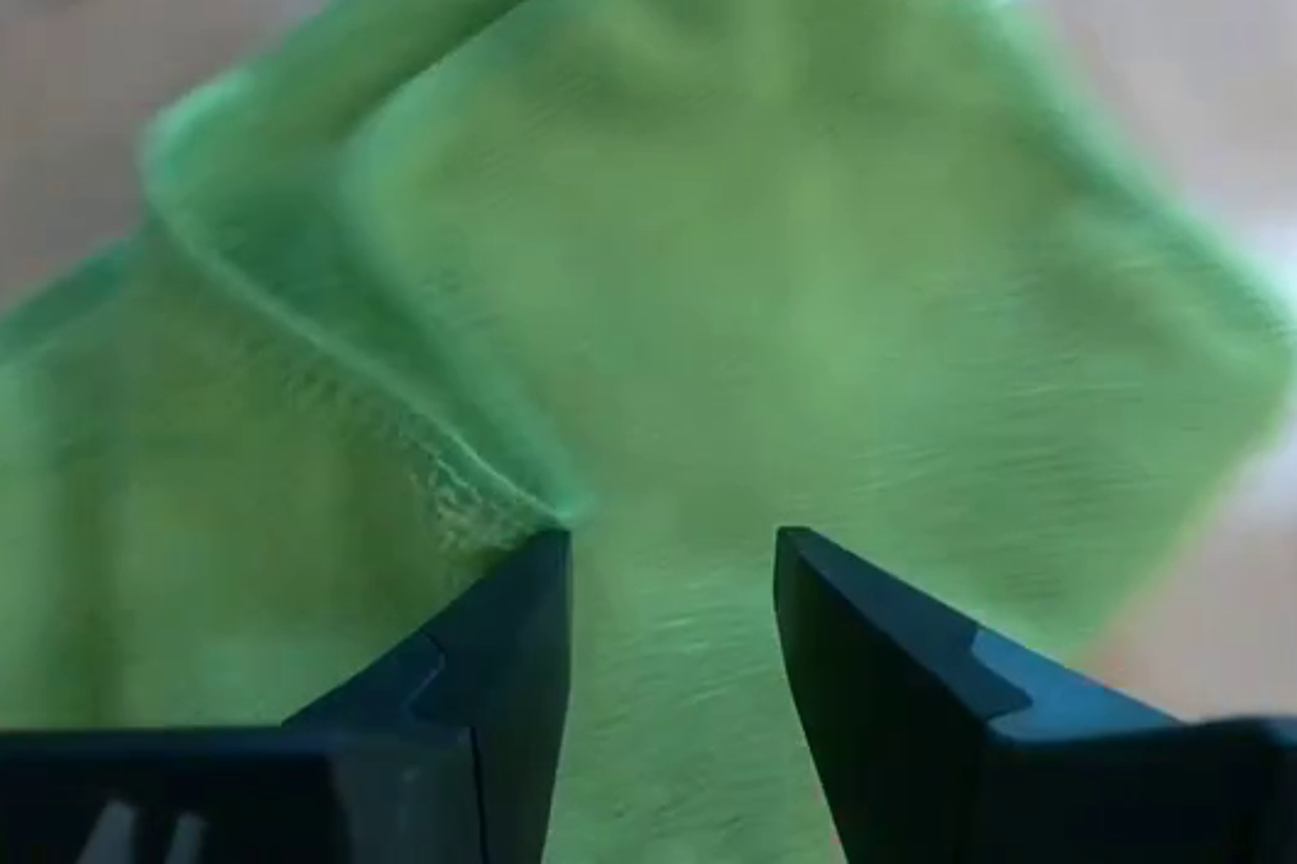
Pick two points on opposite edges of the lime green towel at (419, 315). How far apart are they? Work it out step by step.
True span ≈ 14.7 cm
Endpoints: (213, 82), (802, 747)
Span in pixels = √((802 − 213)² + (747 − 82)²) = 888 px
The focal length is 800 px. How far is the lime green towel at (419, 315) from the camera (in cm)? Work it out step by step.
Distance from the camera = focal length × true span / span in pixels = 800 × 14.7 / 888 = 13.2 cm
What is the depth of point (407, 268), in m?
0.131
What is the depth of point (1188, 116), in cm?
16.5
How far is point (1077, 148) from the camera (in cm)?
14.8
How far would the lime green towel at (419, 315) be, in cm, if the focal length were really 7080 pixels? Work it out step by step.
Distance from the camera = focal length × true span / span in pixels = 7080 × 14.7 / 888 = 117.2 cm
